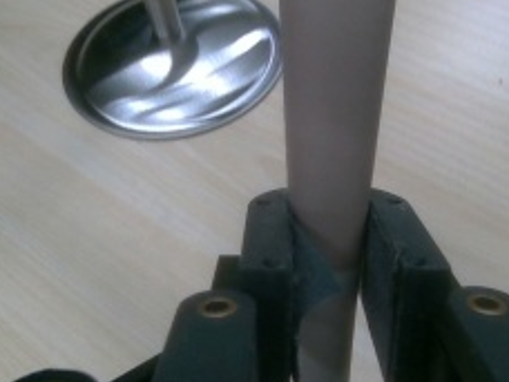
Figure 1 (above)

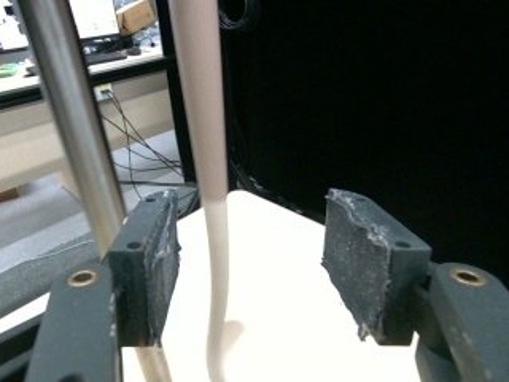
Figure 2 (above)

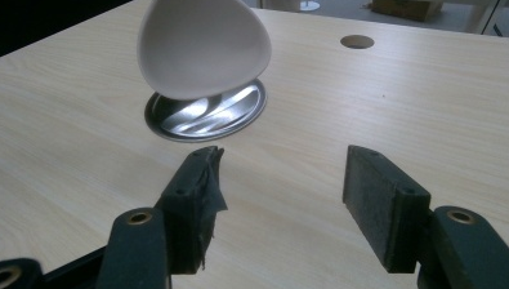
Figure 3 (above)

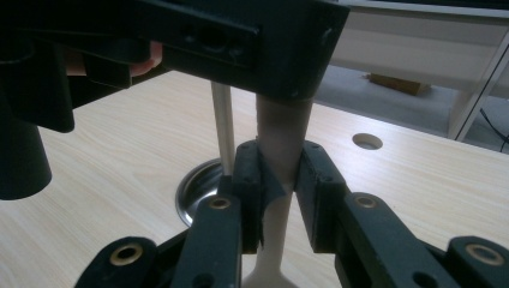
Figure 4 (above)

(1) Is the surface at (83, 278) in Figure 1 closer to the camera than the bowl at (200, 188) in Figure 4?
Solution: yep
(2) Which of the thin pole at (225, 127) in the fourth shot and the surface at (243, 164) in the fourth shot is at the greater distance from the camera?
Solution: the thin pole at (225, 127) in the fourth shot
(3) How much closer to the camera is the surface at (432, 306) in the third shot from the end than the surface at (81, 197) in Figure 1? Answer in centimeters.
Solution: 20.2 centimetres
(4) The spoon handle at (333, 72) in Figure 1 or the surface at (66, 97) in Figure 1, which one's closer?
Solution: the spoon handle at (333, 72) in Figure 1
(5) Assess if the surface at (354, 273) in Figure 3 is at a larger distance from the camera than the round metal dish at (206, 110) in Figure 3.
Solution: nope
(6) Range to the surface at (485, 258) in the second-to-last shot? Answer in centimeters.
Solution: about 5.3 centimetres
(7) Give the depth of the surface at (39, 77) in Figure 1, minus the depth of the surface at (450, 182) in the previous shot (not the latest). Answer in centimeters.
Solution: 9.7 centimetres
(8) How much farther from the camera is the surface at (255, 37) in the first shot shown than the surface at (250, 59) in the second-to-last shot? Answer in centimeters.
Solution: 12.7 centimetres
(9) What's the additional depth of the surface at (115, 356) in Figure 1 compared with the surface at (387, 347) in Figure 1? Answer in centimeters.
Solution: about 14.6 centimetres
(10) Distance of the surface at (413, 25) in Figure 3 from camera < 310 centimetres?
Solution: yep
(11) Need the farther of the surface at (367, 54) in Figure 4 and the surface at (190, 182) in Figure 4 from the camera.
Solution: the surface at (367, 54) in Figure 4
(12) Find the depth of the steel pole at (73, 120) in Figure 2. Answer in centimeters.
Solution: about 12.6 centimetres
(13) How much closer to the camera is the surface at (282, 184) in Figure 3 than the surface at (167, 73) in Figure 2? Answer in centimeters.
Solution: 112.1 centimetres
